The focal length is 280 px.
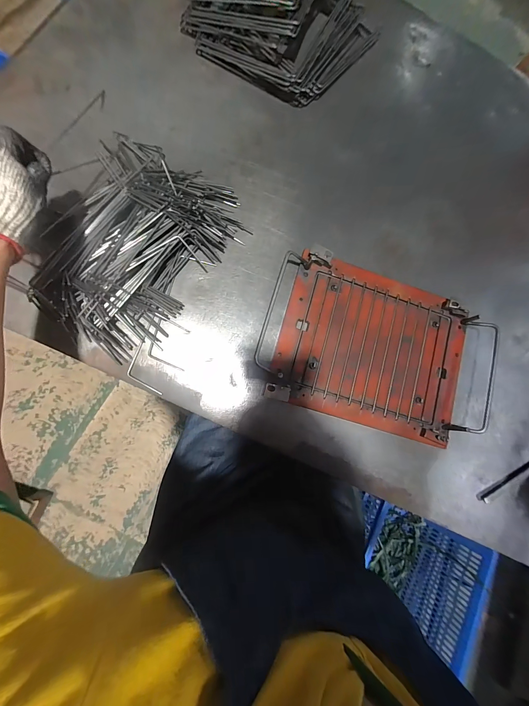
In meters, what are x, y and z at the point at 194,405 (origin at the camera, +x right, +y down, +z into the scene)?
(-0.104, 0.078, 0.417)

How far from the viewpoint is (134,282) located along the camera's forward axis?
39.5 cm

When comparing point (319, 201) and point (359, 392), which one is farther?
point (319, 201)

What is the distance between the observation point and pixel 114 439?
40.59 inches

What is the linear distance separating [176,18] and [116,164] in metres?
0.339

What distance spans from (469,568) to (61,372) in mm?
1548

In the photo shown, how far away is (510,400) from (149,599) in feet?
1.948

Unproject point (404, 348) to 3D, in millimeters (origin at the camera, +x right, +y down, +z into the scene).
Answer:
(226, -7, 459)

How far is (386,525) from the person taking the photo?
1.133 m

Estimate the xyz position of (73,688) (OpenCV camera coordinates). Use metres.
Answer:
(-0.090, 0.157, 0.133)

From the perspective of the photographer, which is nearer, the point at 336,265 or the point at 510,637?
the point at 336,265

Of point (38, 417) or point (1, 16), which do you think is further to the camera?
point (1, 16)

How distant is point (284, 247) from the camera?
465 mm

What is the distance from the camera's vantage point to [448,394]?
18.19 inches

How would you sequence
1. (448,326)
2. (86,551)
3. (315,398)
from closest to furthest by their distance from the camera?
(315,398) → (448,326) → (86,551)

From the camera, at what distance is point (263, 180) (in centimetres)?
48.1

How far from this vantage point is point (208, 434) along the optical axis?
20.72 inches

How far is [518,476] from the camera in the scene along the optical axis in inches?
17.95

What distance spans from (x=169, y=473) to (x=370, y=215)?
57.4 cm

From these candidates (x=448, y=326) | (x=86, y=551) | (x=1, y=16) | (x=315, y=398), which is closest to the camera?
(x=315, y=398)

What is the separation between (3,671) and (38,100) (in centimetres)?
68.3

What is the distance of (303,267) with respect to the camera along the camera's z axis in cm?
45.2

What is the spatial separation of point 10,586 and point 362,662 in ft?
0.757
